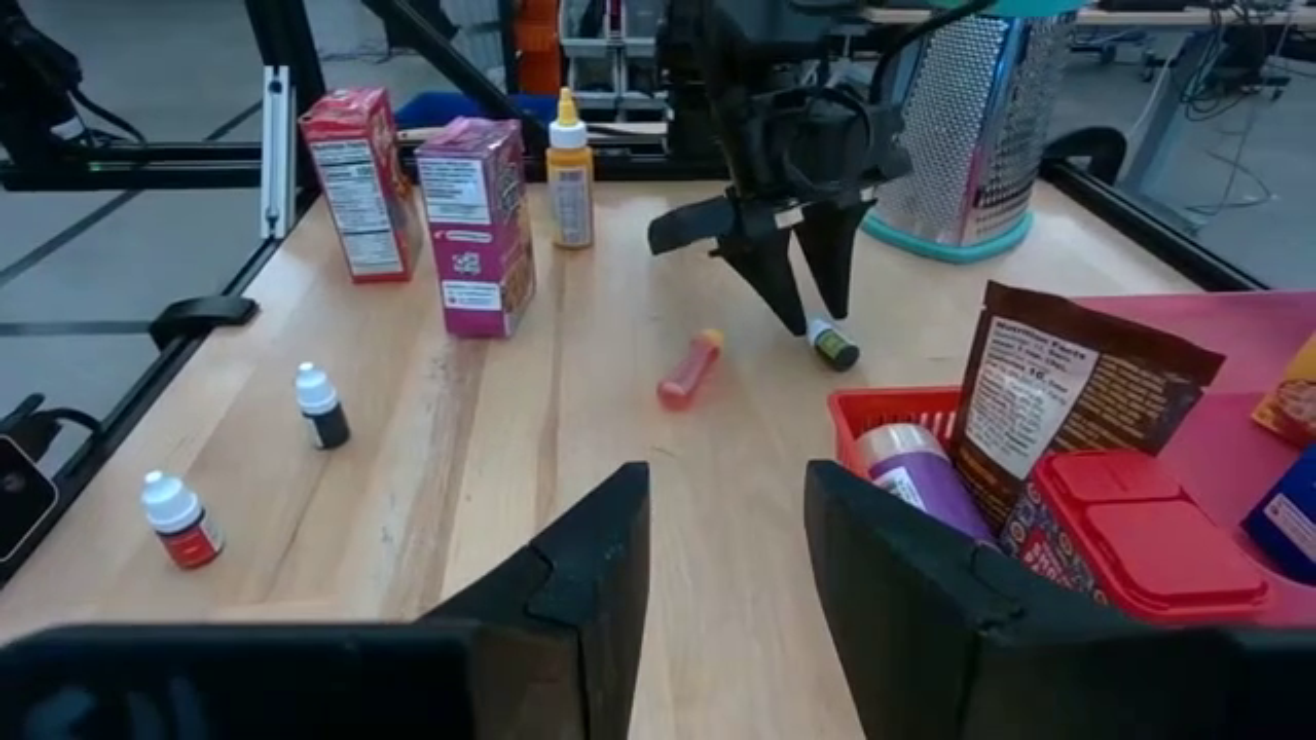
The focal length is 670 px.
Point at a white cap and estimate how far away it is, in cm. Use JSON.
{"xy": [171, 502], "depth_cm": 27.4}
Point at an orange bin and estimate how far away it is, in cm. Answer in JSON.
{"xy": [866, 408], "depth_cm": 30.8}
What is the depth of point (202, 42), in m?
4.163
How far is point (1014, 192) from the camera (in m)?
0.540
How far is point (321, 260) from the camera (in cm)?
51.9
